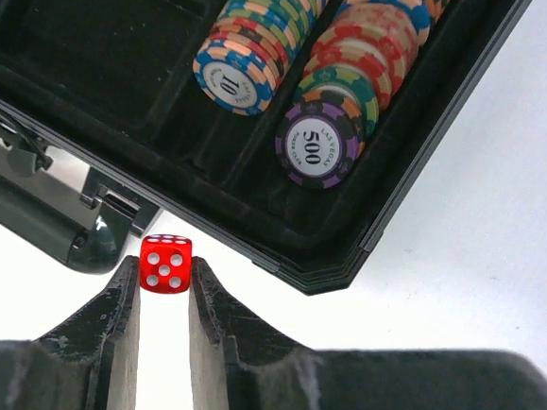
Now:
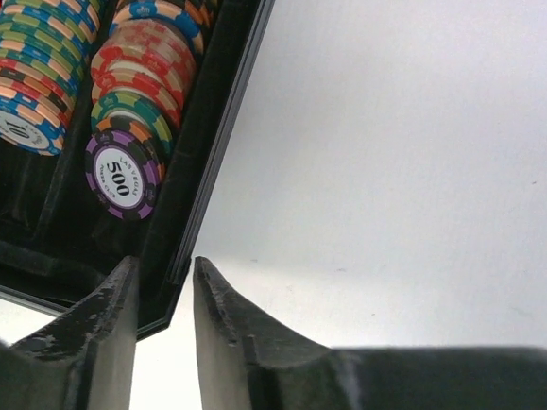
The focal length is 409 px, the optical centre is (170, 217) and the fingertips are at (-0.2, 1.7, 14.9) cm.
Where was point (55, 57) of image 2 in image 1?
[291, 25]
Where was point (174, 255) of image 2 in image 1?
[368, 224]
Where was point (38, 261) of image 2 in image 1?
[234, 205]
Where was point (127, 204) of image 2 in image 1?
[312, 173]
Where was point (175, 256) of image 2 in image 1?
[369, 225]
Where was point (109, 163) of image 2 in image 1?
[306, 132]
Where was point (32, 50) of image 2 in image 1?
[274, 15]
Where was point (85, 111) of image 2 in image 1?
[295, 81]
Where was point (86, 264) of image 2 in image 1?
[271, 217]
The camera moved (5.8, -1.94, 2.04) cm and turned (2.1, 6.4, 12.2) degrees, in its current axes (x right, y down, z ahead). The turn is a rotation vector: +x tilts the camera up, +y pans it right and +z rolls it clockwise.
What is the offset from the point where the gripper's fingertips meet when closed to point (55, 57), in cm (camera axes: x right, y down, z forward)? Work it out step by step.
Same point in image 1: (291, 25)
Lens distortion: small
With the camera's turn undone = (291, 25) rotated by (-2.1, -6.4, -12.2) degrees = (202, 31)
Shift in x = 202 − 55 = 147 px
Pixels from centre = 202 − 170 = 32 px
Depth = (focal length × move right − pixels from centre × move ahead) / shift = (409 × 5.8 − 32 × 2.04) / 147 = (2372.2 − 65.28) / 147 = 2306.92 / 147 = 15.7 cm
Right of the camera = (x − centre x) × depth / focal length = (55 − 170) × 15.7 / 409 = -4.4 cm
Down from the camera = (y − centre y) × depth / focal length = (57 − 217) × 15.7 / 409 = -6.1 cm
Offset = (right, down, depth) − fingertips = (-4.4, -6.1, 15.7) − (-0.2, 1.7, 14.9) = (-4.2, -7.8, 0.8) cm
Would closing now pinch that exact spot? no
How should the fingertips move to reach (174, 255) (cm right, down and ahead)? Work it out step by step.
Same point in image 1: (368, 224)
Lens distortion: small
With the camera's turn undone = (368, 224) rotated by (-2.1, -6.4, -12.2) degrees = (313, 203)
Shift in x = 313 − 174 = 139 px
Pixels from centre = 313 − 170 = 143 px
Depth = (focal length × move right − pixels from centre × move ahead) / shift = (409 × 5.8 − 143 × 2.04) / 139 = (2372.2 − 291.72) / 139 = 2080.48 / 139 = 15.0 cm
Right of the camera = (x − centre x) × depth / focal length = (174 − 170) × 15.0 / 409 = 0.1 cm
Down from the camera = (y − centre y) × depth / focal length = (255 − 217) × 15.0 / 409 = 1.4 cm
Offset = (right, down, depth) − fingertips = (0.1, 1.4, 15.0) − (-0.2, 1.7, 14.9) = (0.3, -0.3, 0.1) cm
Would closing now pinch that exact spot? yes
